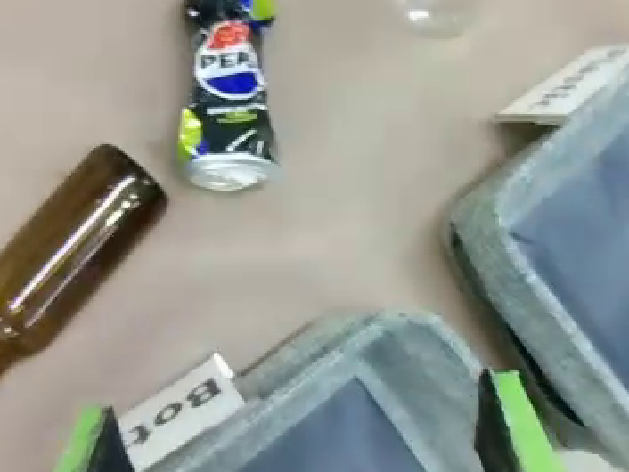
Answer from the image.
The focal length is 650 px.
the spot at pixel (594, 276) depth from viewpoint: 427 millimetres.
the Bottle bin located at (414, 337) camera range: 330 millimetres.
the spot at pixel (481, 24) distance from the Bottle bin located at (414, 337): 252 millimetres.
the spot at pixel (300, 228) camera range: 393 millimetres.
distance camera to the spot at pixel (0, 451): 330 millimetres.
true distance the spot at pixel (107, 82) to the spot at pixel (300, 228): 151 millimetres.
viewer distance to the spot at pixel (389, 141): 416 millimetres.
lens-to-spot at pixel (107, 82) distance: 380 millimetres.
